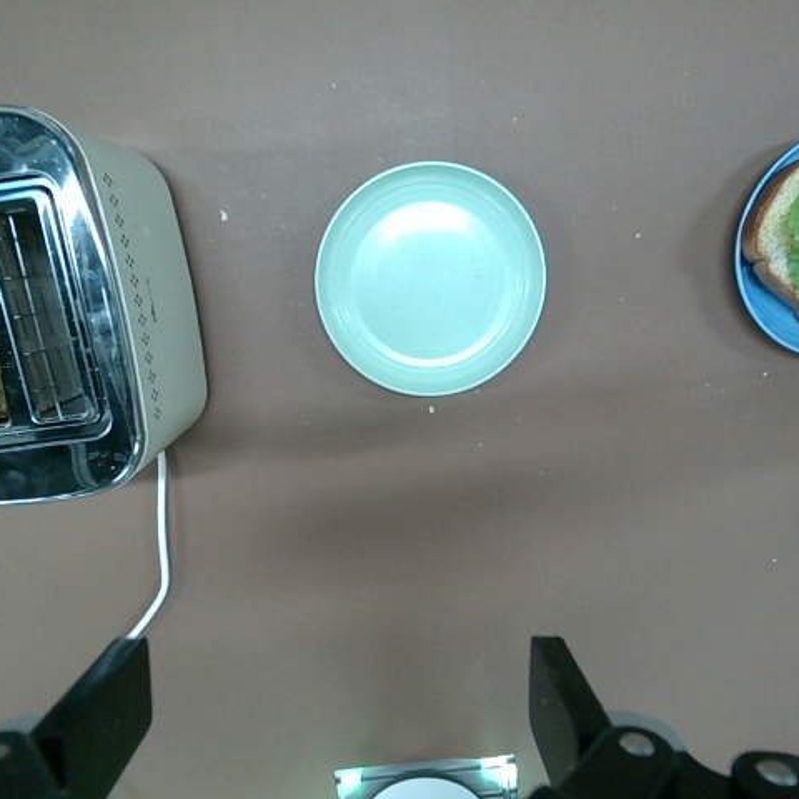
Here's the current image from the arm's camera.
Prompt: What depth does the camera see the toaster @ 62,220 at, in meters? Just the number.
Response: 0.390

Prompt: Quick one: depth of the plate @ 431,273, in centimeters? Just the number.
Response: 57.0

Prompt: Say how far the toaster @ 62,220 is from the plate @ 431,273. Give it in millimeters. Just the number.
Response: 299

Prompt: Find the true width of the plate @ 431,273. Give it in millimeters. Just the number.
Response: 197

